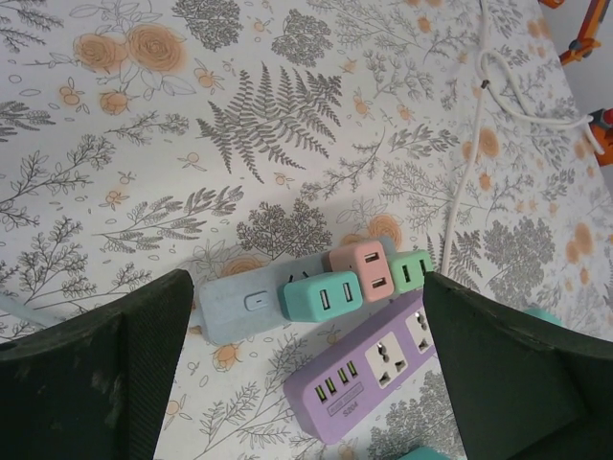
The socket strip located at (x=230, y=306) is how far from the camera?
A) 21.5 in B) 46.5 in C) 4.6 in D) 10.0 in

D)

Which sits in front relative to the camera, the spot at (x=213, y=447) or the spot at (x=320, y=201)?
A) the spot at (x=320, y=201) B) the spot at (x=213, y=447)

B)

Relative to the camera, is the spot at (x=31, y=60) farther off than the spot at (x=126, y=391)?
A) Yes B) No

A)

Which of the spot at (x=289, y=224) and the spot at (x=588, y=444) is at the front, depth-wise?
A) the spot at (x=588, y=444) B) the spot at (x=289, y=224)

A)

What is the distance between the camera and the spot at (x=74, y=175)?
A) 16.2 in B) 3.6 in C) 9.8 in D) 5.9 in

C)

